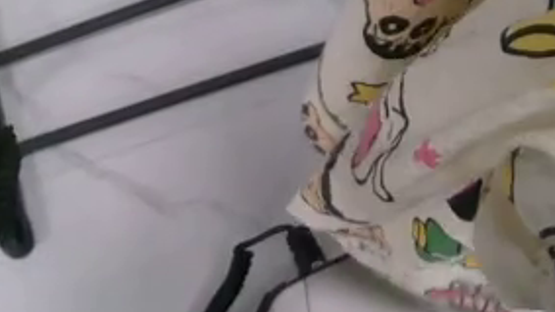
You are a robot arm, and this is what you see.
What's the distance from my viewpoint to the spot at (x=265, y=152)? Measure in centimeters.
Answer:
Roughly 82.2 cm.
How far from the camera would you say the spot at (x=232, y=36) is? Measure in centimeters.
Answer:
Roughly 88.3 cm.
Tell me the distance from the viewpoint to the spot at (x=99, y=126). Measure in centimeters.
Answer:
Roughly 82.3 cm.
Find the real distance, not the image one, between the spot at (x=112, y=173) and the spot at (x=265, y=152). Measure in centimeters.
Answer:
Roughly 19.8 cm.
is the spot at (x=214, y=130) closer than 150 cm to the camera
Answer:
Yep.
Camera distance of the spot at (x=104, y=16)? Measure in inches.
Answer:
Roughly 34.6 in.
